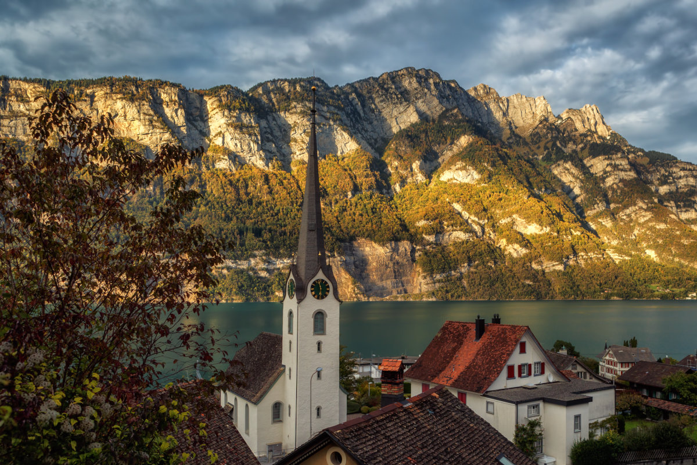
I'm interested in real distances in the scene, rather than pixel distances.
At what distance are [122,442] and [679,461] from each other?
1374 inches

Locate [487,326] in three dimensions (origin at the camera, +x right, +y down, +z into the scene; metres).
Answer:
(9.81, 6.66, 36.69)

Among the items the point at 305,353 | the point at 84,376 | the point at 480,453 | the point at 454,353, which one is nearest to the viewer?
the point at 84,376

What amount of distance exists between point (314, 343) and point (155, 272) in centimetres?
2258

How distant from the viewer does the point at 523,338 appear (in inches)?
1321

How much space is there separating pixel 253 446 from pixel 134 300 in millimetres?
24995

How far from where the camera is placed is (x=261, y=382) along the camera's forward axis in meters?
33.0

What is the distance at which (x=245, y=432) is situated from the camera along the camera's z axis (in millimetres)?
32344

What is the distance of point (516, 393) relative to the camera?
31.6m

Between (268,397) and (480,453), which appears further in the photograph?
(268,397)

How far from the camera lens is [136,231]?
9.37 m

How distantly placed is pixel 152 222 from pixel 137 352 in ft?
7.66

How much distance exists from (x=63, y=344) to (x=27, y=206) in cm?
224

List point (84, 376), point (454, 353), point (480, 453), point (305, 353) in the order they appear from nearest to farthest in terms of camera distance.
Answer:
1. point (84, 376)
2. point (480, 453)
3. point (305, 353)
4. point (454, 353)

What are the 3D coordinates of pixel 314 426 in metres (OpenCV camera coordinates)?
(-1.98, 11.30, 30.27)

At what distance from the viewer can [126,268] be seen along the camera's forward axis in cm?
884

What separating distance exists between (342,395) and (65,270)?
85.1 feet

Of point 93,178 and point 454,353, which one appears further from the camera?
point 454,353

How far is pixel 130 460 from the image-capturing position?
6609mm

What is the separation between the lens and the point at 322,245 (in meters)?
33.0

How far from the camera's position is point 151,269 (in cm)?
902

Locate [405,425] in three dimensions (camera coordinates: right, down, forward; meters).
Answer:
(1.24, 4.18, 11.26)

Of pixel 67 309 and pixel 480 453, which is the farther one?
pixel 480 453
